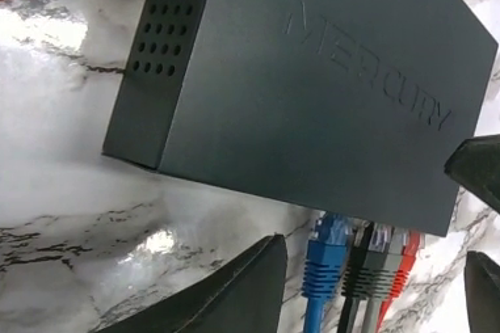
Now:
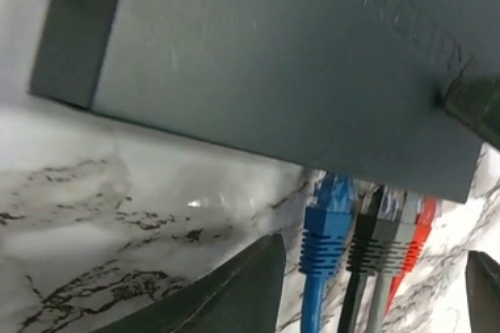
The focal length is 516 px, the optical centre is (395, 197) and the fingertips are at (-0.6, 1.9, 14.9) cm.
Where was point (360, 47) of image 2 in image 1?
[356, 110]
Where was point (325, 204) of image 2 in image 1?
[324, 238]
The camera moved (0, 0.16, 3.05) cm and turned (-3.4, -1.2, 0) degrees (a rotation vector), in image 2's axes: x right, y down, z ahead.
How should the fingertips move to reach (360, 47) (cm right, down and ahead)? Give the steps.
Match in image 1: (356, 110)
Lens distortion: small
Corrected for the turn = (356, 110) rotated by (3.4, 1.2, 0) degrees = (366, 78)
Parallax in y = 78 − 47 = 31 px
Pixels from centre = 78 − 197 = -119 px
Depth = (focal length × move down − pixels from centre × move ahead) ÷ parallax = (516 × 0.16 − (-119) × 3.05) ÷ 31 = (82.56 − (-362.95)) ÷ 31 = 445.51 ÷ 31 = 14.4 cm
Right of the camera = (x − centre x) × depth ÷ focal length = (360 − 395) × 14.4 ÷ 516 = -1.0 cm
Down from the camera = (y − centre y) × depth ÷ focal length = (47 − 197) × 14.4 ÷ 516 = -4.2 cm
Offset = (right, down, depth) − fingertips = (-1.0, -4.2, 14.4) − (-0.6, 1.9, 14.9) = (-0.4, -6.1, -0.5) cm
Is that point where the fingertips would close? no
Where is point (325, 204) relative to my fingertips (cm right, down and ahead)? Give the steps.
Match in image 1: (324, 238)
Lens distortion: small, but the parallax is too slight for a reliable depth
Estimated depth ≈ 15.9 cm
Right of the camera = (x − centre x) × depth ÷ focal length = (325 − 395) × 15.9 ÷ 516 = -2.2 cm
Down from the camera = (y − centre y) × depth ÷ focal length = (204 − 197) × 15.9 ÷ 516 = 0.2 cm
Offset = (right, down, depth) − fingertips = (-2.2, 0.2, 15.9) − (-0.6, 1.9, 14.9) = (-1.6, -1.7, 1.0) cm
Is that point where the fingertips would close? no
